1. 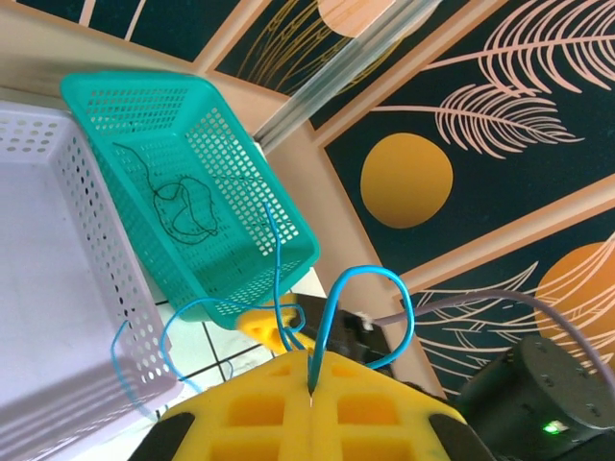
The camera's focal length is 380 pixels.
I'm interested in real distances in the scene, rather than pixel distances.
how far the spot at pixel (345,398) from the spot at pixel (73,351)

~16.5 inches.

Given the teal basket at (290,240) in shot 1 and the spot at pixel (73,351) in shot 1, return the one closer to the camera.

The spot at pixel (73,351) in shot 1.

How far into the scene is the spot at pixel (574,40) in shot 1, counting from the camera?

~21.3 inches.

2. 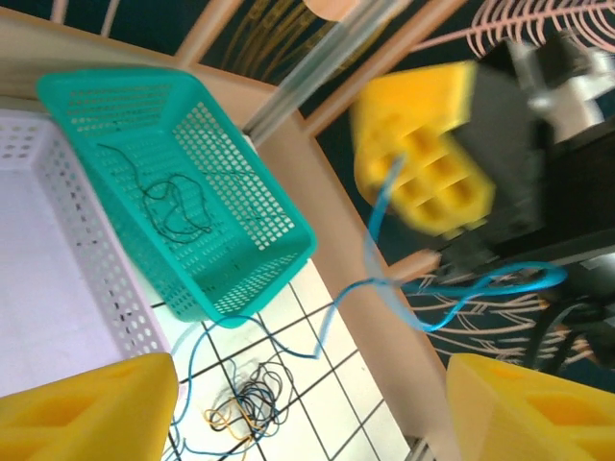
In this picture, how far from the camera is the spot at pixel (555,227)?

~5.3 inches.

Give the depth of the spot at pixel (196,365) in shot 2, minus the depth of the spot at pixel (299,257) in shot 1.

-5.3 inches.

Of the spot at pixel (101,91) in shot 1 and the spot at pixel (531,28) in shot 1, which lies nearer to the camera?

The spot at pixel (101,91) in shot 1.

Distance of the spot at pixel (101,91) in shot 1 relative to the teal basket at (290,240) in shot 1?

~13.4 inches.

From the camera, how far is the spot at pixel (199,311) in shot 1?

~17.8 inches.

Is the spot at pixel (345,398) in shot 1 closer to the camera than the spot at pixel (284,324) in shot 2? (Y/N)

Y.

